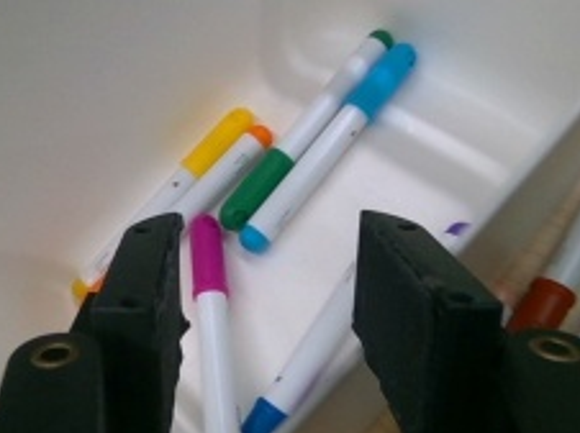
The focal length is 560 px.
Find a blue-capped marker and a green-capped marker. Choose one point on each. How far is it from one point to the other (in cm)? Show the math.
Blue-capped marker: pixel (391, 70), depth ≈ 27.8 cm
Green-capped marker: pixel (270, 172), depth ≈ 28.4 cm
Offset across the image ≈ 7.9 cm
Depth offset = 28.4 − 27.8 = 0.6 cm
Distance = √(offset across the image² + depth offset²) = √(7.9² + 0.6²) = 7.9 cm
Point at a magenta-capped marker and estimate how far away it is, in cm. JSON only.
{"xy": [206, 234], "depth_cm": 28.0}
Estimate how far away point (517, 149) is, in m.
0.26
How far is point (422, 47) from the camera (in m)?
0.28
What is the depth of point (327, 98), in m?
0.29
